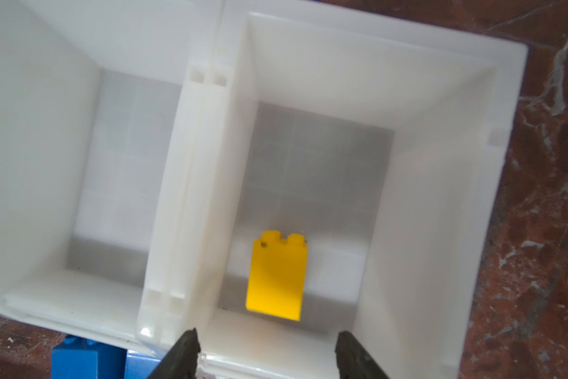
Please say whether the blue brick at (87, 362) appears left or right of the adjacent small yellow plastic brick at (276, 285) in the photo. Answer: left
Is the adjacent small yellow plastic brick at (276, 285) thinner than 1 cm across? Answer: No.
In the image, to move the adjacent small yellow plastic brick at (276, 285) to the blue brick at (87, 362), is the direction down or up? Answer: down
